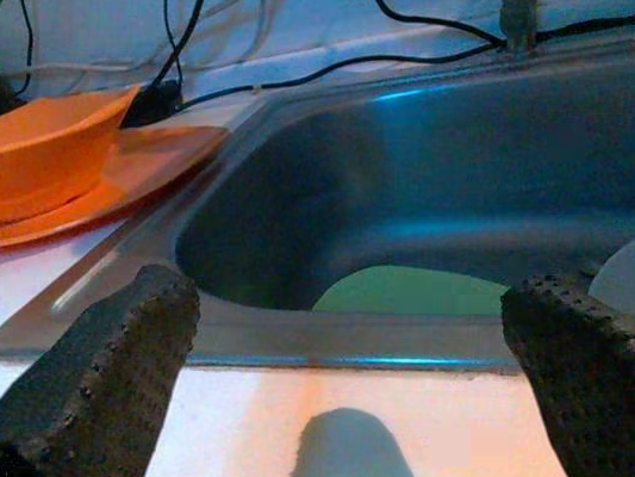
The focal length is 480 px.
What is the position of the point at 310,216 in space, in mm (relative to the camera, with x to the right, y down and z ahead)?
(-7, -21, 472)

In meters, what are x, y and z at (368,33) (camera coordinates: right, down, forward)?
(0.057, -0.229, 0.541)

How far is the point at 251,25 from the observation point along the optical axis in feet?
1.855

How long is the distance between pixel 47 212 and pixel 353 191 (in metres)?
0.279

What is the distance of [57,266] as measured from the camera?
0.272 metres

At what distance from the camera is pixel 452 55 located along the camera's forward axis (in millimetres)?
511

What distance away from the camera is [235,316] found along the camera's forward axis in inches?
7.52

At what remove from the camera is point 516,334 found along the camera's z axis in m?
0.096

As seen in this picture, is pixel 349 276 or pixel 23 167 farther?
pixel 349 276

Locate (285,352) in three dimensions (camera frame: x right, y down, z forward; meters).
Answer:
(-0.011, 0.039, 0.164)

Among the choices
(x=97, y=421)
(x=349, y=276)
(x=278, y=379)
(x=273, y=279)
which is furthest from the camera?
(x=349, y=276)

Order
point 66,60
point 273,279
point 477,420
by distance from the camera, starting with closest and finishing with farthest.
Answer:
point 477,420, point 273,279, point 66,60

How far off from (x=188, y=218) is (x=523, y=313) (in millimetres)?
252

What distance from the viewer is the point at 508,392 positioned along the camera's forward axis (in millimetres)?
131

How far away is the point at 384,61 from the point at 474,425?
48.6cm

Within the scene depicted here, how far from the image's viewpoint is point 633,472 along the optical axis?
0.219 ft

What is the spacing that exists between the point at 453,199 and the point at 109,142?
1.074 feet

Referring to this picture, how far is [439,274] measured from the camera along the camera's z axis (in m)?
0.461

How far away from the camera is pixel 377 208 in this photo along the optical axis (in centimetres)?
50.8

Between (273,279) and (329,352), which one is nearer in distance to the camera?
(329,352)

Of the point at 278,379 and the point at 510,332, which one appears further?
the point at 278,379

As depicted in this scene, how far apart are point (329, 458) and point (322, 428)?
1.0 centimetres

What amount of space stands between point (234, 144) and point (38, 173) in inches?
6.33
